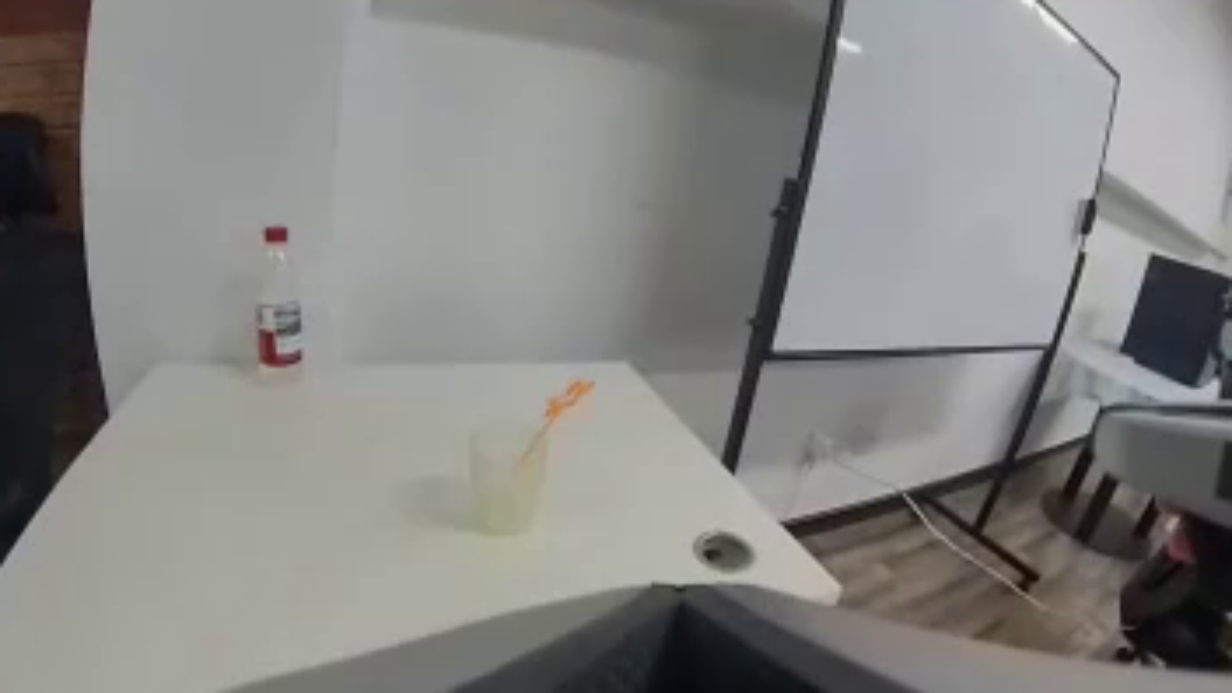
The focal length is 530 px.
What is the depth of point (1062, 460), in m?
2.295
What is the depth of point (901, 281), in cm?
97.9
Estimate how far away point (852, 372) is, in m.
1.403
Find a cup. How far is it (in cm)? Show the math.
Position in the image: (502, 449)
Opposite edges: (509, 421), (509, 533)
Size in the image = 533 - 421 = 112 px
True size ~ 11.0 cm
Depth = focal length * true size / size in the image = 530 * 11.0 / 112 = 52.1 cm
